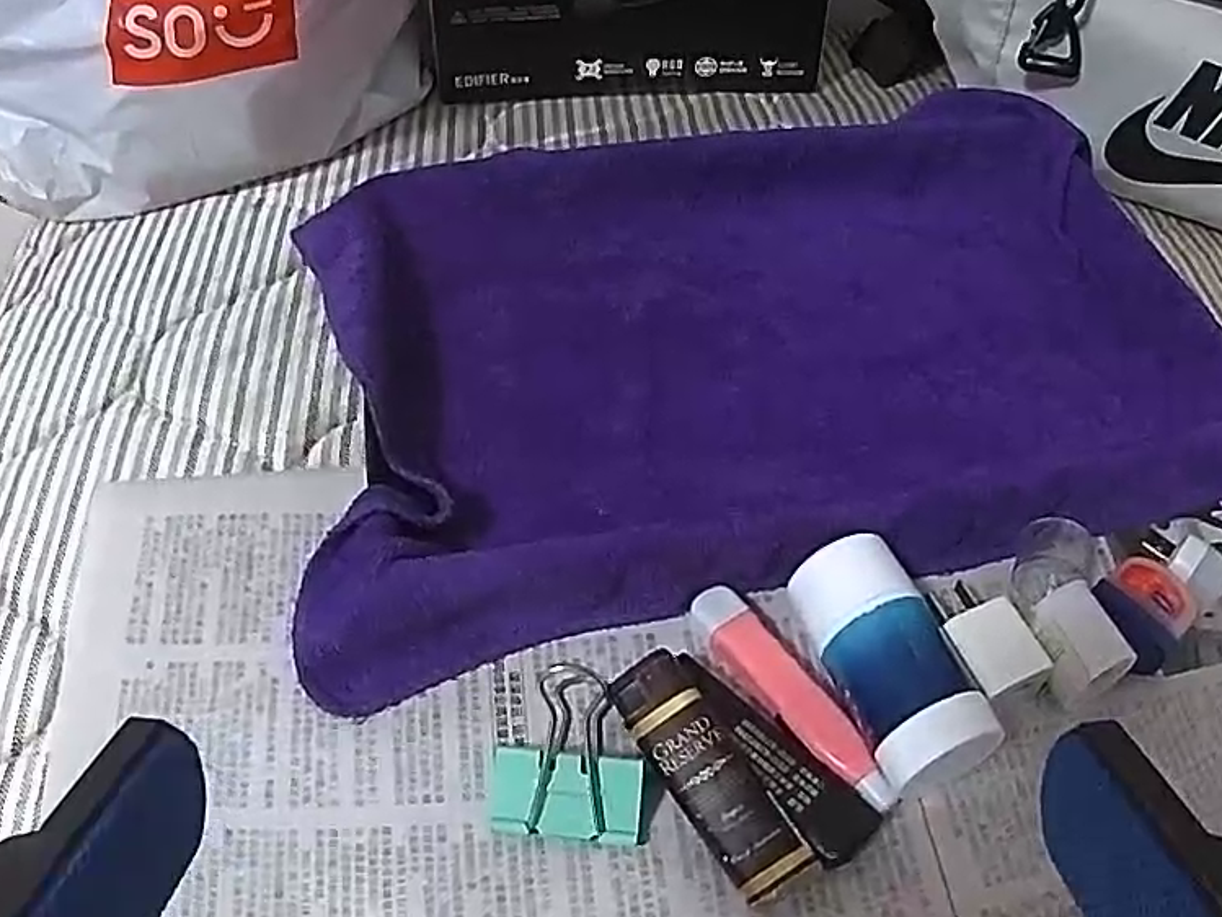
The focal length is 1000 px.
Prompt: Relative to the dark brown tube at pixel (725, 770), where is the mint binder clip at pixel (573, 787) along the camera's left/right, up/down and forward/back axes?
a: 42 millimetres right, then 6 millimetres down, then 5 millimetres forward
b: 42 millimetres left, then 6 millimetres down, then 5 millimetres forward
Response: b

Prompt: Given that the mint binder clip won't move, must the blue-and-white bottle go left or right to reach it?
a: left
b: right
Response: a

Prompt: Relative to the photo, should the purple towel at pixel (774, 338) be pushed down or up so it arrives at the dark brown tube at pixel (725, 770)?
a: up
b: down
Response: b

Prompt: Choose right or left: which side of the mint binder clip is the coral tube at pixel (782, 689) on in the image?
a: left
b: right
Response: b

